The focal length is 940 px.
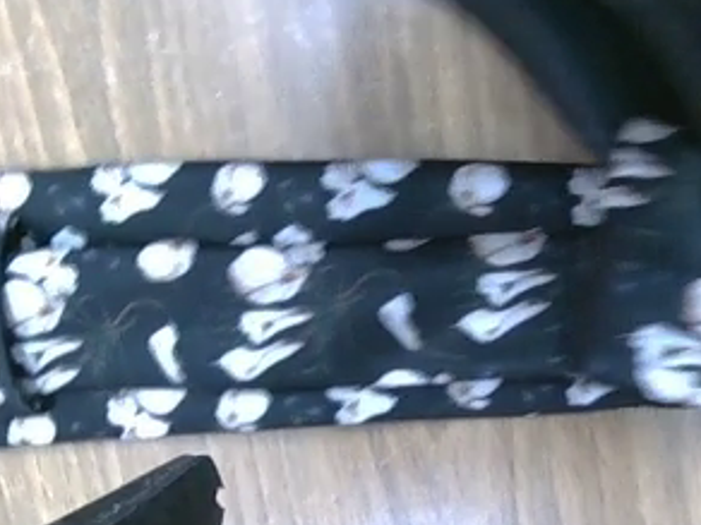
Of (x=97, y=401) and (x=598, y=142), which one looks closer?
(x=598, y=142)

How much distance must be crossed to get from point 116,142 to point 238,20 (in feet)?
0.13

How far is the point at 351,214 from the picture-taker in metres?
0.22

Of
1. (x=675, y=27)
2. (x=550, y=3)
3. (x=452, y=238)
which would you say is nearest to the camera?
(x=675, y=27)

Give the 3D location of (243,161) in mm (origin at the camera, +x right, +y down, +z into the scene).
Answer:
(-24, -23, 229)

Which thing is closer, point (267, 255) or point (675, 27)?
point (675, 27)

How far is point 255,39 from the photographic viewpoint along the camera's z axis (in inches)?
9.01

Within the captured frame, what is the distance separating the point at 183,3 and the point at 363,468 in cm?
11.6

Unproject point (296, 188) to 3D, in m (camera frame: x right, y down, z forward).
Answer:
(-0.011, -0.016, 0.222)

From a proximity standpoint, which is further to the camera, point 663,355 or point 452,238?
point 452,238

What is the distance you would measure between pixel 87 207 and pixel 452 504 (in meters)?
0.11

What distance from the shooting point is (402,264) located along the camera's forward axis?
0.21 meters

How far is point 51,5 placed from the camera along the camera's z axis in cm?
23.9

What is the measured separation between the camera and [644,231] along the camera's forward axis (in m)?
0.16

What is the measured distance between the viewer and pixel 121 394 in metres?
0.23

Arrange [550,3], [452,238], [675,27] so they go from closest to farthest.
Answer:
[675,27] < [550,3] < [452,238]

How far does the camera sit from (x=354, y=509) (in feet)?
0.75

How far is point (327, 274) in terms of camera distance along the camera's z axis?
21.6 centimetres

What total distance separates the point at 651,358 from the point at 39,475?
6.21 inches

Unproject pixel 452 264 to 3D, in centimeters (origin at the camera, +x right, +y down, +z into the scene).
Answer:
(2.3, 0.1, 21.1)

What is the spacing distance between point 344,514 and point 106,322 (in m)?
0.07

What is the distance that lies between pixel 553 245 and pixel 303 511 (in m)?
0.09

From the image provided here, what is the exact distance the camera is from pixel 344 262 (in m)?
0.22
